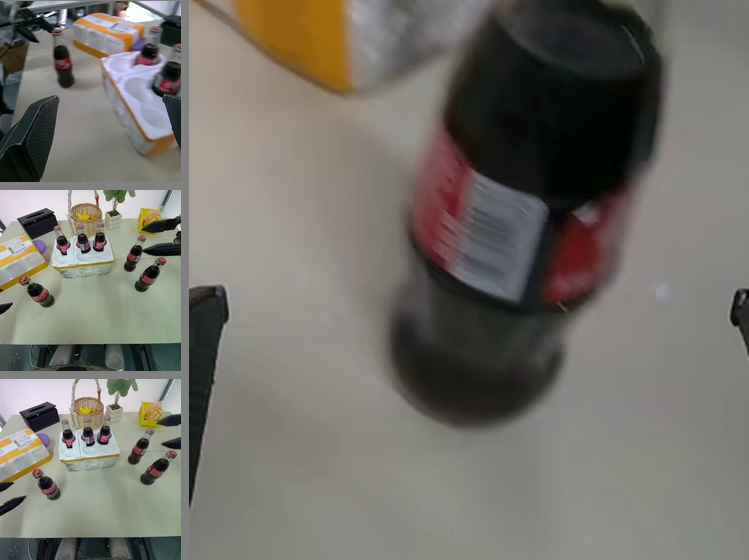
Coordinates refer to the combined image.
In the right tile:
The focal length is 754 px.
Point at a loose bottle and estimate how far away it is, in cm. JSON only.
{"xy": [535, 215], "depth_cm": 15.9}
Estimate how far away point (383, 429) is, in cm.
22.8
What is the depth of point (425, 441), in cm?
22.8
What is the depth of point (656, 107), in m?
0.16
